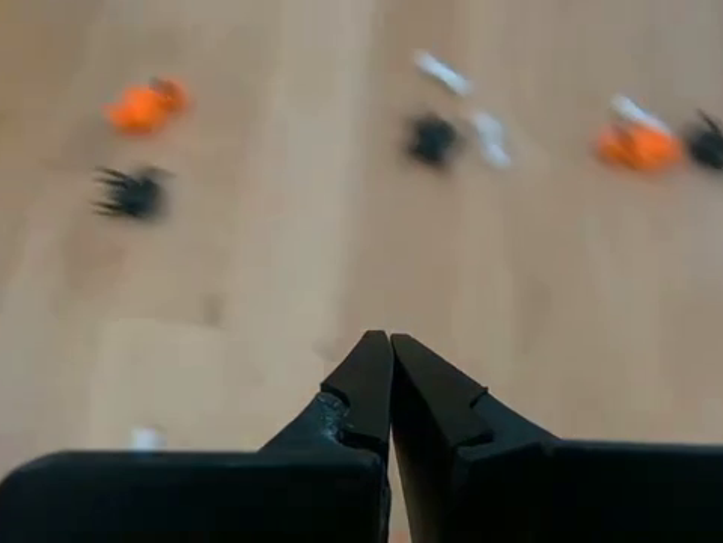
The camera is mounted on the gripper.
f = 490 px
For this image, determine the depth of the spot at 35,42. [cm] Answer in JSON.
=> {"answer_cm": 22.9}
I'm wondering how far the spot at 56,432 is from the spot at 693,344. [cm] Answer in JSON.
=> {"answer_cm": 25.2}
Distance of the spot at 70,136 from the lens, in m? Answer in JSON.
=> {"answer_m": 0.215}
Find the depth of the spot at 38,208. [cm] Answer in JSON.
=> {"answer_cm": 19.9}
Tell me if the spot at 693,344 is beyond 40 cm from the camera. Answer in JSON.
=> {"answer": false}
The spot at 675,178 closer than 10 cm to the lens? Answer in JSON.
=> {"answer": false}
